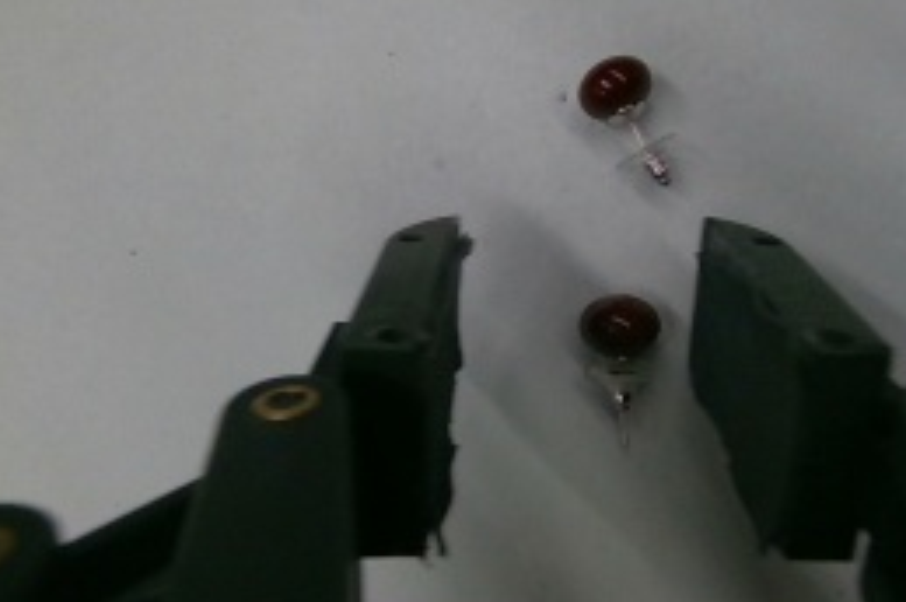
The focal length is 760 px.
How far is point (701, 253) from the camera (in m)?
0.104
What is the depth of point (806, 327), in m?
0.070
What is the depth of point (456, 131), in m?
0.125
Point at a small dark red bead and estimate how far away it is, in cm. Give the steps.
Position in the image: (613, 89)
Edges: (583, 100), (646, 69)
Span in the image = sqrt((646 - 583)^2 + (100 - 69)^2) = 70 px
True span: about 1.0 cm
Distance from the camera = focal length * true span / span in the image = 760 * 1.0 / 70 = 10.9 cm
